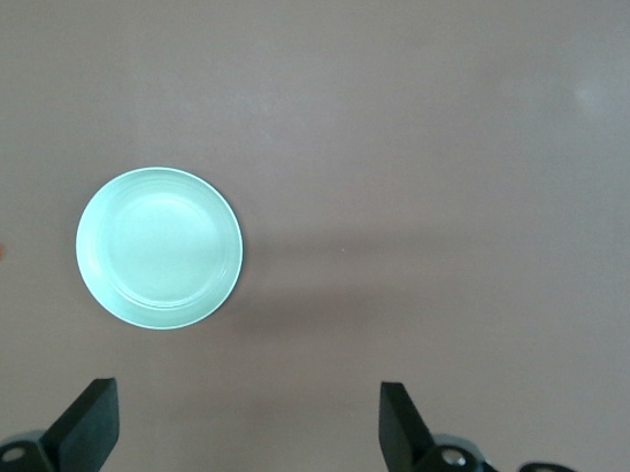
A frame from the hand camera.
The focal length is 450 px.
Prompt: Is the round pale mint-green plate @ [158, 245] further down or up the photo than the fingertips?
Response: up

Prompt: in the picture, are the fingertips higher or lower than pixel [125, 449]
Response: higher

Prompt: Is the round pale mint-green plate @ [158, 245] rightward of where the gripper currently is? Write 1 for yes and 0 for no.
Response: 0

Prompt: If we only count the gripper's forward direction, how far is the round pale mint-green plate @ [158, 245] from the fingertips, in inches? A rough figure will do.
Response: 15 inches

